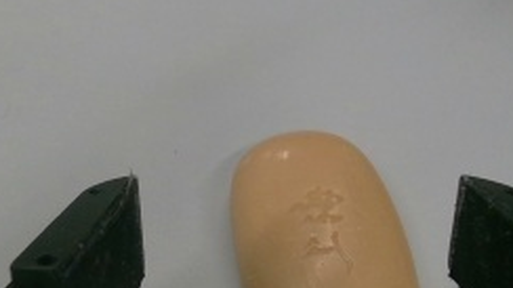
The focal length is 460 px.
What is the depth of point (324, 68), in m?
0.212
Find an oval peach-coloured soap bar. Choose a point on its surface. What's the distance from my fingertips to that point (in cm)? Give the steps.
Where the fingertips would meet: at (287, 209), depth ~ 11.4 cm
Oval peach-coloured soap bar: at (324, 257), depth ~ 14.1 cm
Ahead = object depth - fingertip depth = 14.1 - 11.4 = 2.7 cm
Right of the fingertips ~ 1.4 cm
Down from the fingertips ~ 1.7 cm
Distance = sqrt(ahead**2 + right**2 + down**2) = sqrt(2.7**2 + 1.4**2 + 1.7**2) = 3.5 cm
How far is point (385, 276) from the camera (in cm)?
14.0
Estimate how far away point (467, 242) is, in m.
0.092
